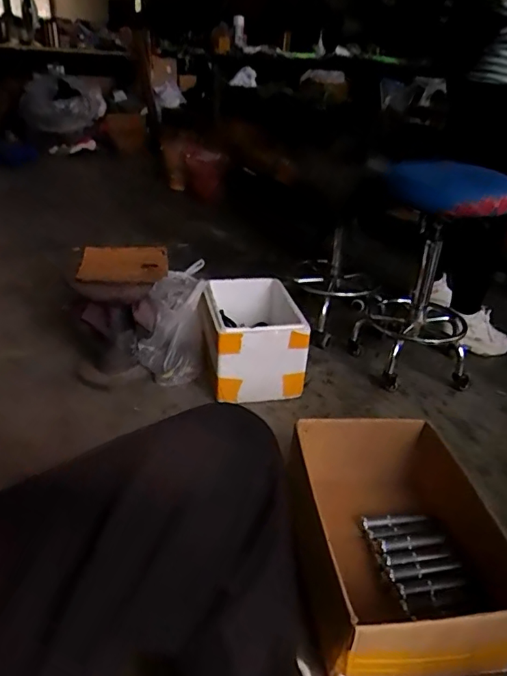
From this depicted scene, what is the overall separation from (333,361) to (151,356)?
535 millimetres

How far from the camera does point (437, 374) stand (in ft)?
4.98

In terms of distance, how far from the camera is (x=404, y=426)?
1.03 metres

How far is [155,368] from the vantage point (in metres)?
1.38

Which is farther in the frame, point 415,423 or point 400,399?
point 400,399

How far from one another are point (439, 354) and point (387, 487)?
679 millimetres

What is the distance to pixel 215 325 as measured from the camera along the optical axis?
121.6cm

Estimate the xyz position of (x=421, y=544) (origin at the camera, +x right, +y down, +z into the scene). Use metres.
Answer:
(0.299, 0.367, 0.916)

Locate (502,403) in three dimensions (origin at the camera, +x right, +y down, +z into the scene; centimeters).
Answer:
(69.1, 18.1, 143.1)

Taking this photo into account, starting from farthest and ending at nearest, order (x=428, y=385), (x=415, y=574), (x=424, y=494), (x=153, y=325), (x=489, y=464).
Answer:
1. (x=428, y=385)
2. (x=153, y=325)
3. (x=489, y=464)
4. (x=424, y=494)
5. (x=415, y=574)

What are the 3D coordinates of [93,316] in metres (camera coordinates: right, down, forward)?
(-0.394, -0.052, 1.265)

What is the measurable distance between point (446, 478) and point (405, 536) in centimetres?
13.1

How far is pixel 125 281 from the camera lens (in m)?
1.27

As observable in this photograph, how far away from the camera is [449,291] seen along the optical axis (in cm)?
190.5

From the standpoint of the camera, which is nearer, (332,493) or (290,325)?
(332,493)

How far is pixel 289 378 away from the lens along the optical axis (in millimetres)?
1296

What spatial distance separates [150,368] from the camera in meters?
1.38

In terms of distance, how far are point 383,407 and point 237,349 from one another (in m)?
0.44

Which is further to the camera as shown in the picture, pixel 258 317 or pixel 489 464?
pixel 258 317

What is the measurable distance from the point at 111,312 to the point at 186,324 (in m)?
0.21

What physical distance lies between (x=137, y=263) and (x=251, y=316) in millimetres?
349

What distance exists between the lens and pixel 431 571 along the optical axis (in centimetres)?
85.4

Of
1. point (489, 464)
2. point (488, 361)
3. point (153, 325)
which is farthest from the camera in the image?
point (488, 361)
